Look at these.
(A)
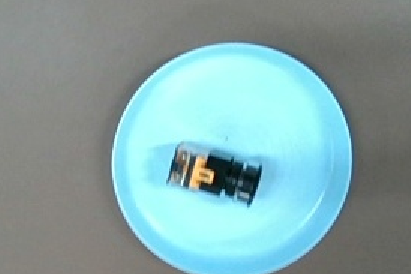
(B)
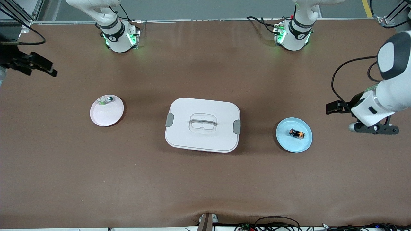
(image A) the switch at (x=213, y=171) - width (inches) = 1.1
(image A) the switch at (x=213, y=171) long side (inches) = 2.5
